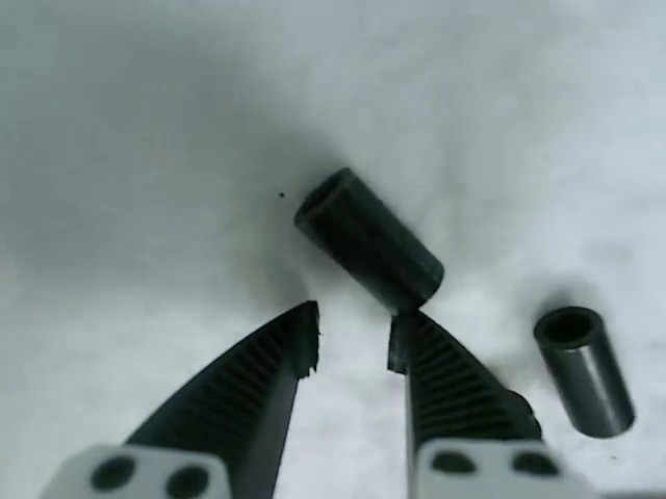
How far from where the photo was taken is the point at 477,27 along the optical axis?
0.12 meters

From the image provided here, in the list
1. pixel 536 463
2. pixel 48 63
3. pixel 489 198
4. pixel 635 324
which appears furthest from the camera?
pixel 635 324

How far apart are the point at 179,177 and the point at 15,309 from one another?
0.06 meters

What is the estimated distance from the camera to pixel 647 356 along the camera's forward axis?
6.30 inches

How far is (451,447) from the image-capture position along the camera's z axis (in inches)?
3.06

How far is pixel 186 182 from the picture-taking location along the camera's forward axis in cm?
12.1

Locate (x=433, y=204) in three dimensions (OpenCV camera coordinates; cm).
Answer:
(2.5, -1.3, 13.2)

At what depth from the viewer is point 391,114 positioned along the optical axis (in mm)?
122

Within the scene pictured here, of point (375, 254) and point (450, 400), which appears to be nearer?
point (450, 400)

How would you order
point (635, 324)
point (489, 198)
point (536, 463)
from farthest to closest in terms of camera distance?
point (635, 324) > point (489, 198) > point (536, 463)

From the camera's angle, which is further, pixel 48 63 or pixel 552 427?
pixel 552 427

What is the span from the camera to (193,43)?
110 mm

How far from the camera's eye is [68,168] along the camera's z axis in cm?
11.5

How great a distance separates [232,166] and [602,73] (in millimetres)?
101

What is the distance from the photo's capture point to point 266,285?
0.440ft

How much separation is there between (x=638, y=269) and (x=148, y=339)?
14.9 centimetres

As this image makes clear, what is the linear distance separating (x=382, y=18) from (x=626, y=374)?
0.14 metres

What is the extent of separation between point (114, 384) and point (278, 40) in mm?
107

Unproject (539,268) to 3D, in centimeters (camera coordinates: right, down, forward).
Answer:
(5.8, 0.6, 14.2)

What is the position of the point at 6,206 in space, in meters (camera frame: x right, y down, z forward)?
(-0.084, -0.011, 0.116)

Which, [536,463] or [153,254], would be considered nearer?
[536,463]

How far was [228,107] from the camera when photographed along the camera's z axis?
0.12 meters

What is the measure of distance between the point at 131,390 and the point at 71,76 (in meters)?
0.09
